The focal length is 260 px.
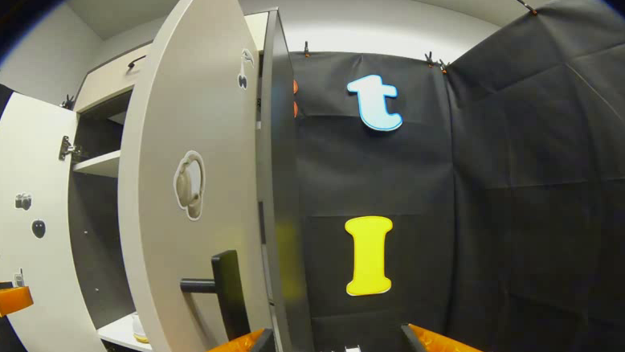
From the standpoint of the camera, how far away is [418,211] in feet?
2.985

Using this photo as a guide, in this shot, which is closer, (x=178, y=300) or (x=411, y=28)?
(x=178, y=300)

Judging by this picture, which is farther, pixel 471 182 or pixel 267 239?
pixel 471 182

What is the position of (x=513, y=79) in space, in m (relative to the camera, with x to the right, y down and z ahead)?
(0.644, -0.405, 0.608)

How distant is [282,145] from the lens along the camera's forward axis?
0.472 metres

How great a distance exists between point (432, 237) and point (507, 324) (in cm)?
48.4

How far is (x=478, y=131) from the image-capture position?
32.11 inches

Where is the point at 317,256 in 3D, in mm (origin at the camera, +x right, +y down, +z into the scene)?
(16, 318, 857)

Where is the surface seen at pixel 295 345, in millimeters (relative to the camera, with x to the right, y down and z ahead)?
(-37, 328, 353)

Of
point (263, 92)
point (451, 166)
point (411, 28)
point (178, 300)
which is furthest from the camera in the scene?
point (411, 28)

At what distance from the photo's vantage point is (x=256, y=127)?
39.1cm

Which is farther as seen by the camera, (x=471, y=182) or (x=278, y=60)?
(x=471, y=182)

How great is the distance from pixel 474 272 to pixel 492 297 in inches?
5.50

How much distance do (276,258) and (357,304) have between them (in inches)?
26.16

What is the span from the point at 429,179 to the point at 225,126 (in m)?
0.875

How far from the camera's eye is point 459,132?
3.051ft

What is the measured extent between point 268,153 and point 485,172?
77.7cm

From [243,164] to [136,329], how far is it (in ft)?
1.702

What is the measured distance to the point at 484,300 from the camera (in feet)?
2.149

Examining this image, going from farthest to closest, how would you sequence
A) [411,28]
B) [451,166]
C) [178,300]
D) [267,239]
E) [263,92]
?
[411,28]
[451,166]
[263,92]
[267,239]
[178,300]

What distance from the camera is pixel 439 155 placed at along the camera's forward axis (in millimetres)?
958

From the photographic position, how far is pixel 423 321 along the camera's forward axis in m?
0.823

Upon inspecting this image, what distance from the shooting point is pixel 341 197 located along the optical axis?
2.969ft
